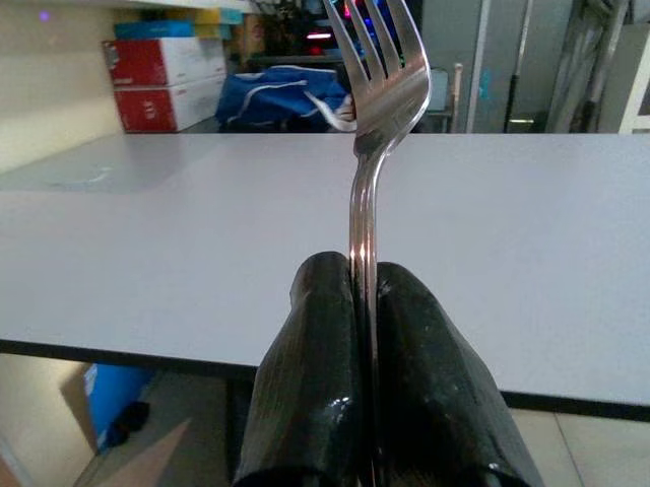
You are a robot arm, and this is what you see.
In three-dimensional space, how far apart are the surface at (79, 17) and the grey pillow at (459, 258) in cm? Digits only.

grey pillow not found

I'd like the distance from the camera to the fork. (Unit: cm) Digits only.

11.4

